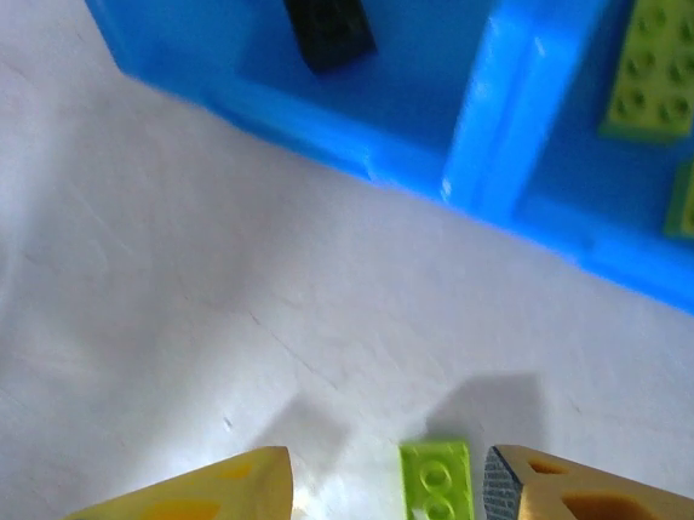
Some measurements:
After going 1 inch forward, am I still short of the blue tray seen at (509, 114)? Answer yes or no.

yes

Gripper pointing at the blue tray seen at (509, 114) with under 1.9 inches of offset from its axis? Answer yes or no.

no

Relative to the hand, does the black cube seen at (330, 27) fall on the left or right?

left

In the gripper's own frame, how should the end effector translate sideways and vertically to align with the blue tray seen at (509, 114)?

right 1.3 inches, up 2.3 inches

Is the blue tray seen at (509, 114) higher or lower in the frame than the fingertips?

higher

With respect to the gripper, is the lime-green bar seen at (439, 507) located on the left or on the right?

right

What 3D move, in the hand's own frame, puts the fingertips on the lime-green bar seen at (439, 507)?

right 1.0 inches, down 4.4 inches, forward 3.3 inches

